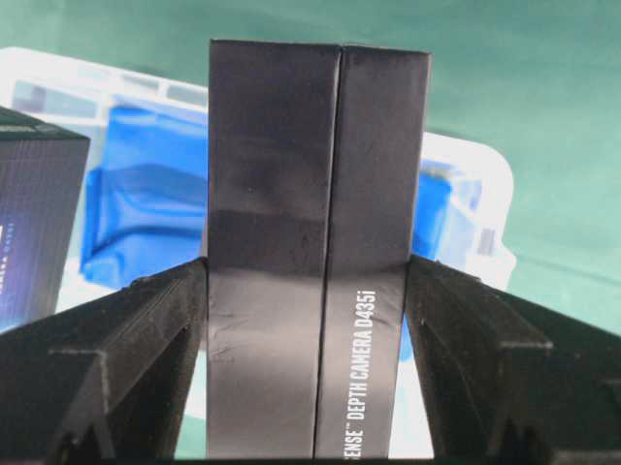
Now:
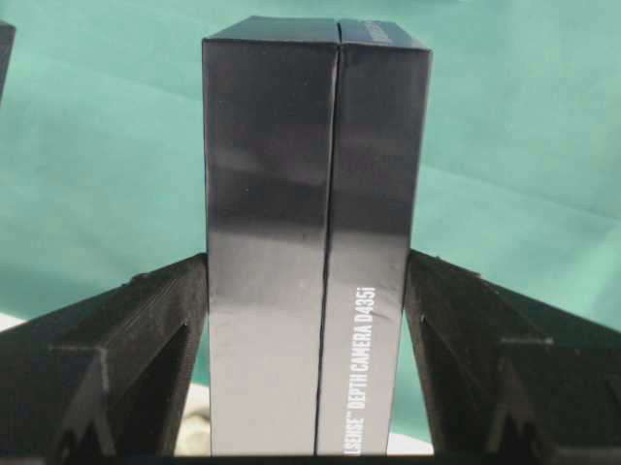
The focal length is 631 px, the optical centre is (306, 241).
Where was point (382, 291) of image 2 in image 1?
moved
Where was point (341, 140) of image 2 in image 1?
moved
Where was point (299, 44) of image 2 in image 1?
moved
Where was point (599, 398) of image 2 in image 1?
on the gripper
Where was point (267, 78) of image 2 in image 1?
moved
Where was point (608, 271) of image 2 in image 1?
out of view
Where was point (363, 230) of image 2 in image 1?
moved
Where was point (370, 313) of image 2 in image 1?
moved
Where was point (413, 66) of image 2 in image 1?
moved
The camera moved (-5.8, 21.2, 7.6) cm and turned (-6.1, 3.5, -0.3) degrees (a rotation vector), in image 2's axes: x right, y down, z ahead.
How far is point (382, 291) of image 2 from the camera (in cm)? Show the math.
In image 1: it moved, so can't triangulate
Estimated depth ≈ 15.5 cm
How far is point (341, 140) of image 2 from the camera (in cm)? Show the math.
In image 1: it moved, so can't triangulate
Estimated depth ≈ 14.2 cm
